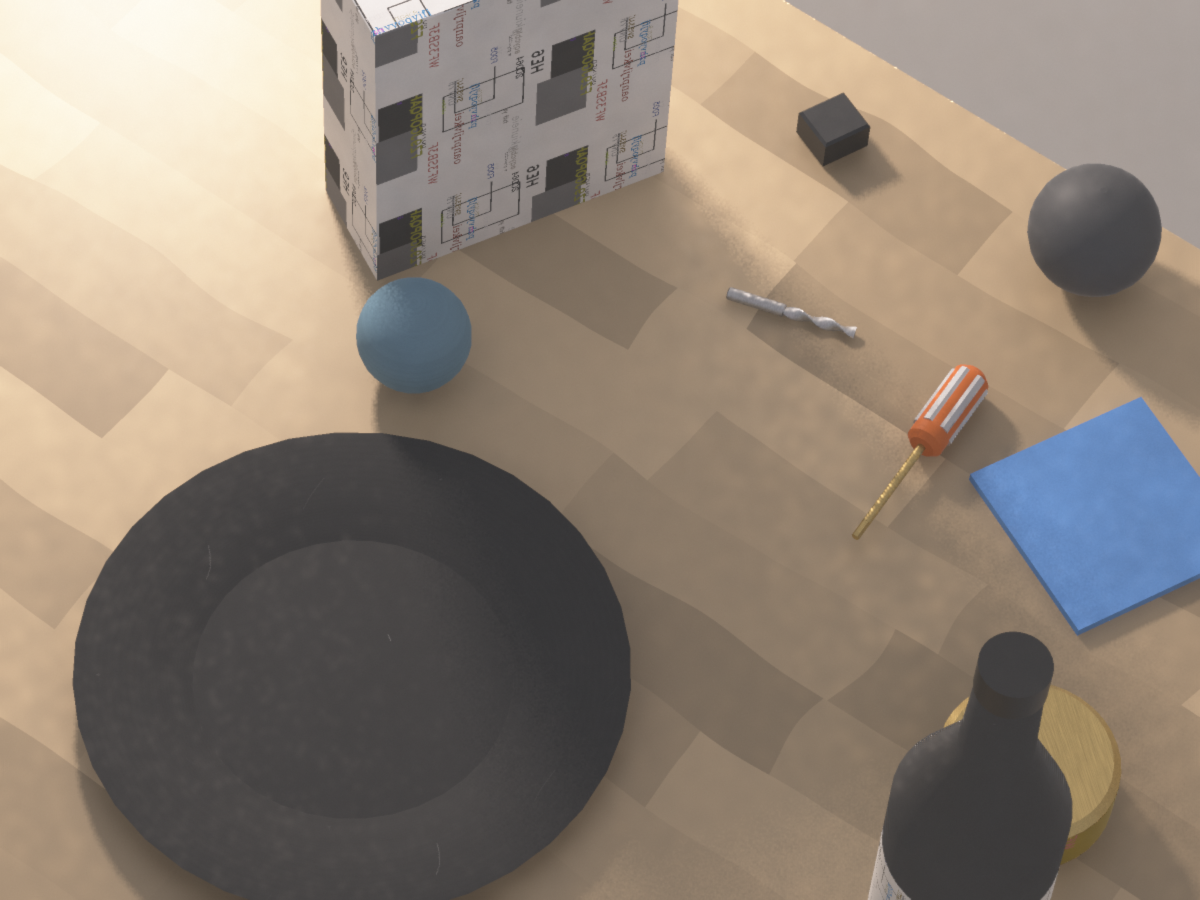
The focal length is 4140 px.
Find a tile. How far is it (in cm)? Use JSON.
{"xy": [1101, 513], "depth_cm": 201.0}
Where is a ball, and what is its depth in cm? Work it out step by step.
Pixel: (1094, 230)
Opposite edges: (1035, 259), (1154, 200)
Apparent size = √((1154 - 1035)² + (259 - 200)²) = 133 px
Physical size ≈ 6.5 cm
Distance = focal length · physical size / apparent size = 4140 · 6.5 / 133 = 202.3 cm
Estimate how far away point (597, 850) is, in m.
1.905
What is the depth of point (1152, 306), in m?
2.085
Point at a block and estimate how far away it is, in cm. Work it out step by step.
Pixel: (833, 129)
Opposite edges: (804, 142), (861, 116)
Apparent size = √((861 - 804)² + (142 - 116)²) = 63 px
Physical size ≈ 3.2 cm
Distance = focal length · physical size / apparent size = 4140 · 3.2 / 63 = 210.3 cm
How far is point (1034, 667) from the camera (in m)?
1.619
